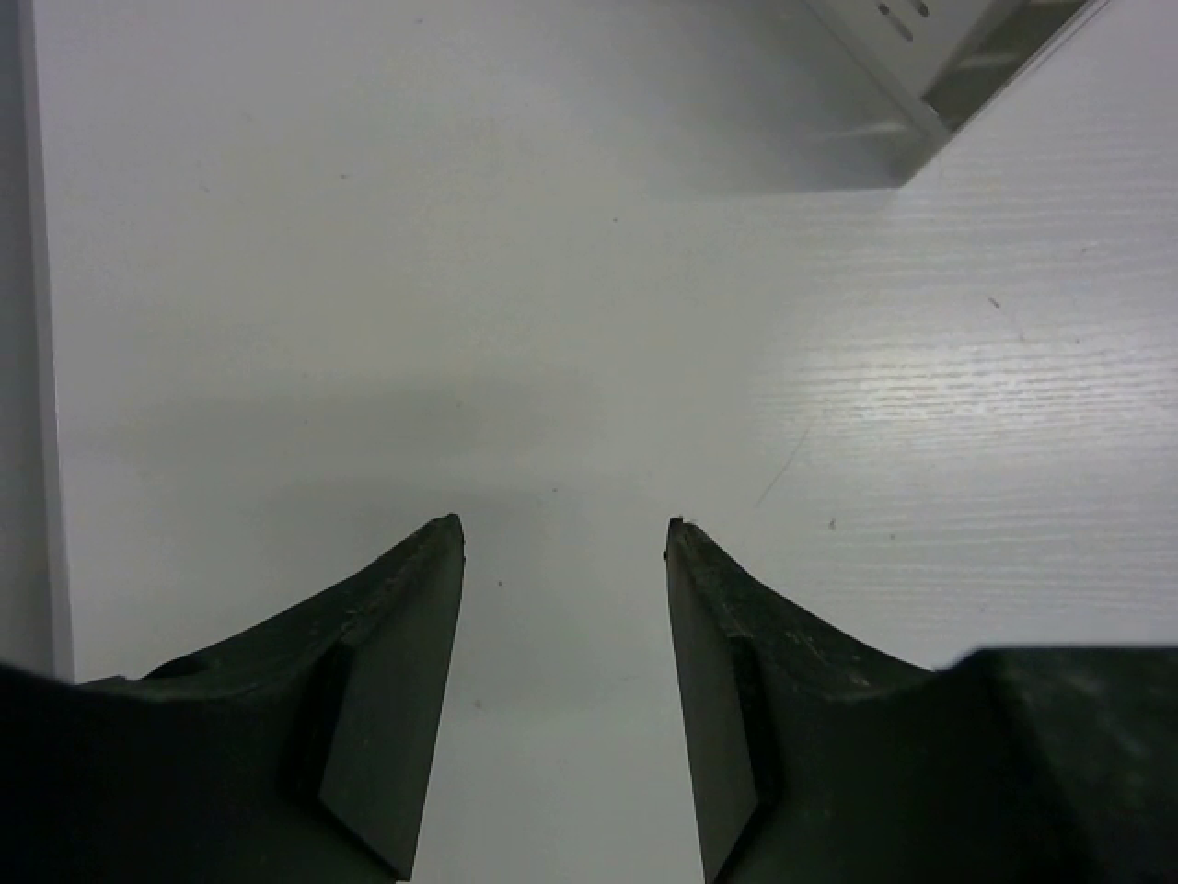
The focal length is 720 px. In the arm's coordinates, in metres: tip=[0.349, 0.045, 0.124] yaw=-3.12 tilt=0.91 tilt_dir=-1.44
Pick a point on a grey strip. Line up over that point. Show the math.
Grey strip: pixel (23, 367)
Spot straight below the gripper: (617, 504)
Gap right in the picture ≈ -0.241 m
Gap up in the picture ≈ 0.056 m
Picture right, in the arm's axes = (cos(yaw), sin(yaw)) = (cos(-3.12), sin(-3.12)) = (-1.000, -0.022)
Picture up, in the arm's axes = (-sin(yaw), cos(yaw)) = (0.022, -1.000)
Move = gap right · picture right + gap up · picture up = -0.241 · (-1.000, -0.022) + 0.056 · (0.022, -1.000) = (0.242, -0.051) m
Goal = tip + move = (0.349, 0.045) + (0.242, -0.051) = (0.591, -0.006) m
Length of the move = √(0.242² + (-0.051)²) = 0.247 m
Lined up before the move (within 0.02 m)? 0.247 ≥ 0.02, so no
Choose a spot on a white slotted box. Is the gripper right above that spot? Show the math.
White slotted box: pixel (939, 46)
Spot straight below the gripper: (617, 504)
Gap right in the picture ≈ 0.093 m
Gap up in the picture ≈ 0.122 m
Picture right, in the arm's axes = (cos(yaw), sin(yaw)) = (cos(-3.12), sin(-3.12)) = (-1.000, -0.022)
Picture up, in the arm's axes = (-sin(yaw), cos(yaw)) = (0.022, -1.000)
Move = gap right · picture right + gap up · picture up = 0.093 · (-1.000, -0.022) + 0.122 · (0.022, -1.000) = (-0.090, -0.124) m
Goal = tip + move = (0.349, 0.045) + (-0.090, -0.124) = (0.259, -0.079) m
Length of the move = √((-0.090)² + (-0.124)²) = 0.153 m
Lined up (within 0.02 m)? 0.153 ≥ 0.02, so no
